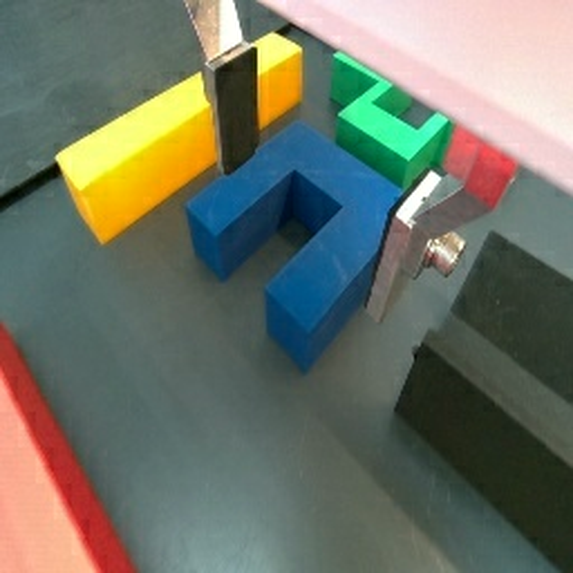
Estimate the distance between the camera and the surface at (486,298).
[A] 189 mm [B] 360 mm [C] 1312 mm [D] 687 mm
[A] 189 mm
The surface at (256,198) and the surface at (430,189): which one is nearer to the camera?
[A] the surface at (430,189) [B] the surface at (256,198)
[A] the surface at (430,189)
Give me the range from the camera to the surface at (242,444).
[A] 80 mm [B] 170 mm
[B] 170 mm
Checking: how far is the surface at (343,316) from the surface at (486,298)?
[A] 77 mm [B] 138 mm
[A] 77 mm
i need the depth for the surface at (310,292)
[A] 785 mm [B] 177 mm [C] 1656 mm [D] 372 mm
[B] 177 mm
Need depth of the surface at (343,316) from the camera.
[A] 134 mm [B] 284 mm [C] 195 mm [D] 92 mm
[C] 195 mm
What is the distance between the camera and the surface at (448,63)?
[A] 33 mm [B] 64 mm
[B] 64 mm
